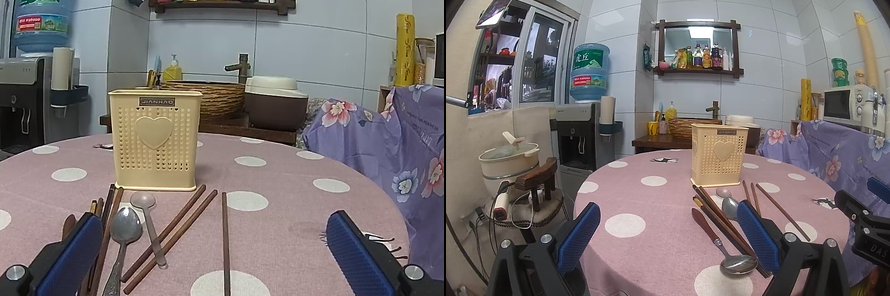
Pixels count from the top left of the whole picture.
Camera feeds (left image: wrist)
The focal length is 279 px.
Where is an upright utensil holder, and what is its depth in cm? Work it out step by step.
Pixel: (155, 141)
Edges: (112, 138), (197, 141)
Apparent size = √((197 − 112)² + (141 − 138)²) = 85 px
Actual size ≈ 13.0 cm
Depth = focal length × actual size / apparent size = 279 × 13.0 / 85 = 42.7 cm
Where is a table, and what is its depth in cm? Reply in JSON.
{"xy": [303, 204], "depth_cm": 40.4}
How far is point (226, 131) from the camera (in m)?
1.002
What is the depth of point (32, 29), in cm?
90.7
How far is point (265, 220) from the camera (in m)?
0.356
